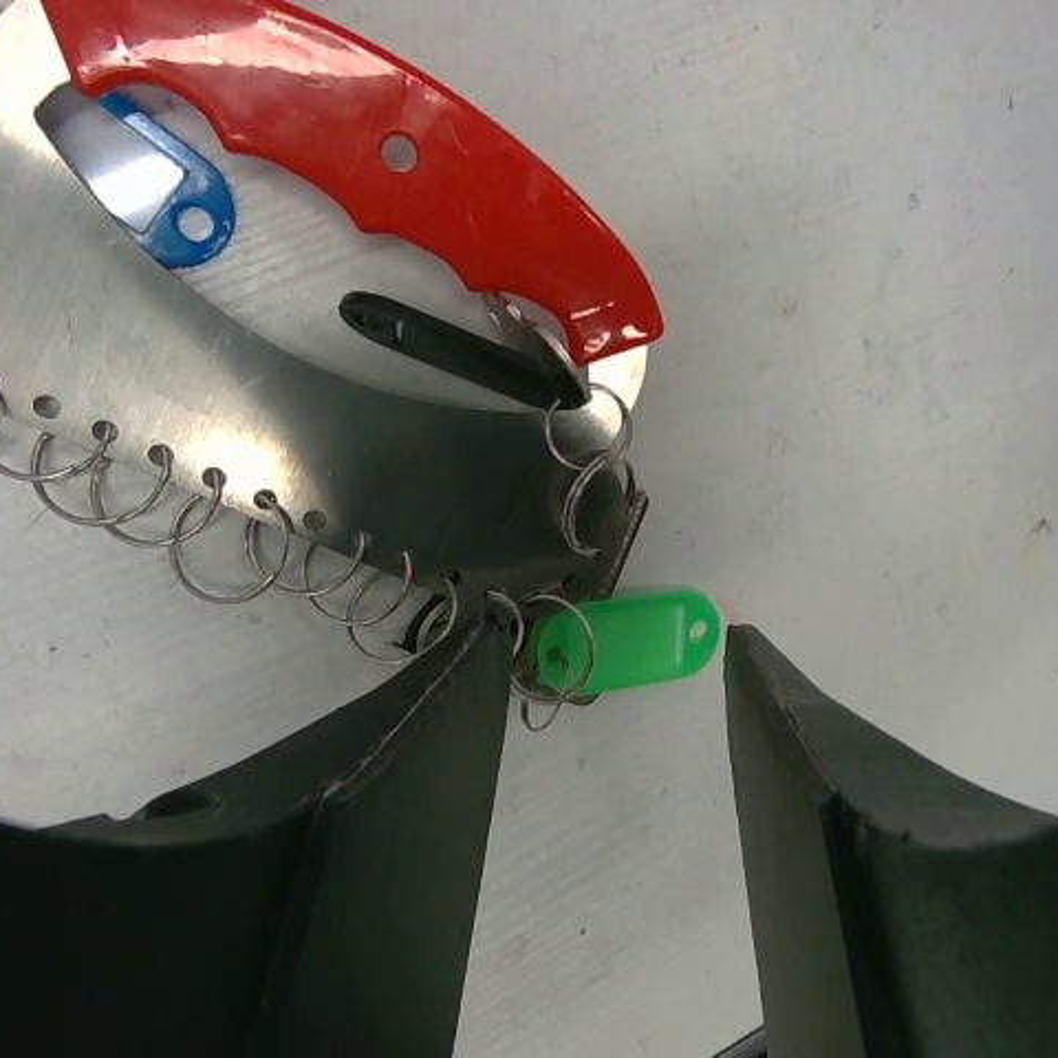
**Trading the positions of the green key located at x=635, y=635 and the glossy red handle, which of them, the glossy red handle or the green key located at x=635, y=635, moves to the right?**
the glossy red handle

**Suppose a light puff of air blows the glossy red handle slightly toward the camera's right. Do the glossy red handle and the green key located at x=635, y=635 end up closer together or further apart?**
closer together

